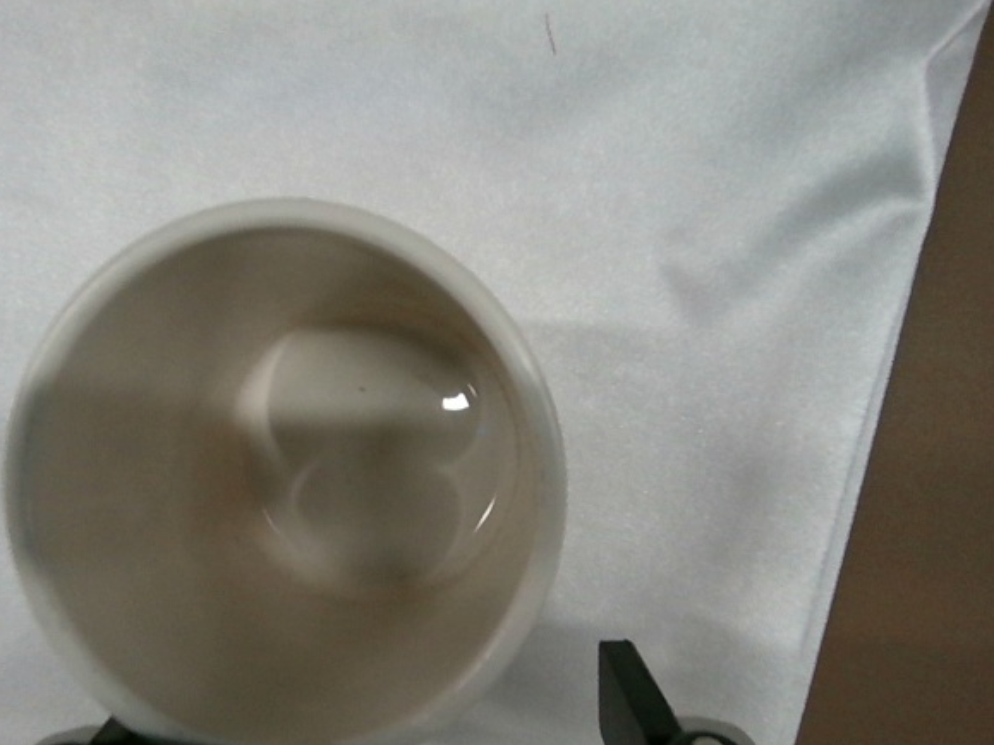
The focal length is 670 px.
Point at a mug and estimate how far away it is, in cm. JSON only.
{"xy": [282, 486], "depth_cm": 18.6}
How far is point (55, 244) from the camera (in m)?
0.201
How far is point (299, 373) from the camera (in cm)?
18.3
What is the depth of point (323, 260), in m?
0.146
